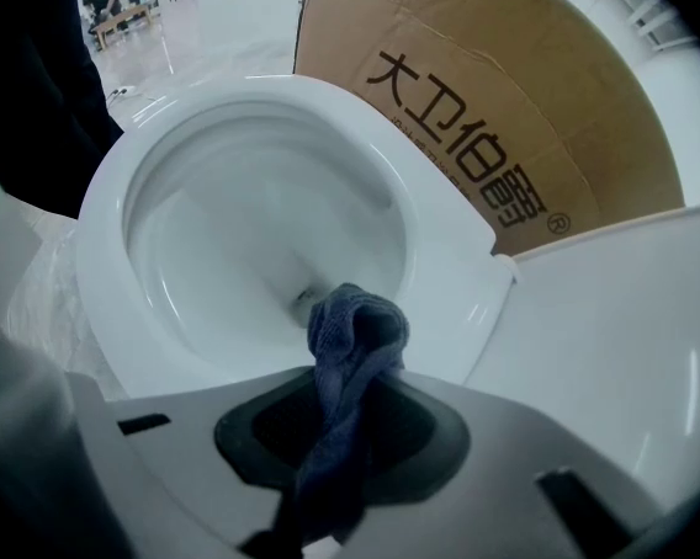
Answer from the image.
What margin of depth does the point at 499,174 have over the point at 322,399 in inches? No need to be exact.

5

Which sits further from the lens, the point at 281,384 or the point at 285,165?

point at 285,165

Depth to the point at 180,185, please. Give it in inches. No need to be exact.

7

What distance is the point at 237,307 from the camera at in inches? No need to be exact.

10

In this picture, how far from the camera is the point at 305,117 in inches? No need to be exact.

7

